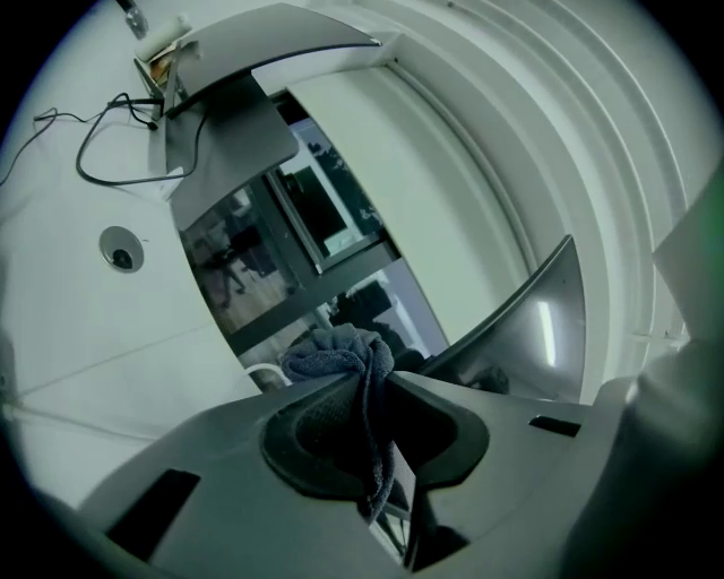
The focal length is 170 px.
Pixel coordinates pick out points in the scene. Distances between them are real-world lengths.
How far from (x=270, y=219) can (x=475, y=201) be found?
2.584 ft

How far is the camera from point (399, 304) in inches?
22.48

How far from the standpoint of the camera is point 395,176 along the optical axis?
534 millimetres

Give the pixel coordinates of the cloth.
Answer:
(341, 355)

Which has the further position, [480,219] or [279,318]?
[480,219]

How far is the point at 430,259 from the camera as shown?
55.4cm

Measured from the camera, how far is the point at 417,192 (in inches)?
21.54

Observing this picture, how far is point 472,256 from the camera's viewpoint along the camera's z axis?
58.1 cm

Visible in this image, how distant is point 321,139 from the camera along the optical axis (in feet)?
1.701

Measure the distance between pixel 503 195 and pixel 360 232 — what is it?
666 mm

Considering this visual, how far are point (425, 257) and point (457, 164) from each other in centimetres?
45.5

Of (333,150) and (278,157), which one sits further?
(333,150)

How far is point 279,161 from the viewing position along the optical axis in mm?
206

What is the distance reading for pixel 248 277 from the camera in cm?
51.8

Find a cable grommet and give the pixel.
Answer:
(121, 249)

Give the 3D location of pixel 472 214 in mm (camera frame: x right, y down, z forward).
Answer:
(418, -293, 583)

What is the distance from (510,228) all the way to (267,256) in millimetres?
1005

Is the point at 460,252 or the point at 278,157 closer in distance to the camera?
the point at 278,157

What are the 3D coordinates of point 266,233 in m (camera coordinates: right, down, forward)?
(-0.344, -0.190, 0.527)
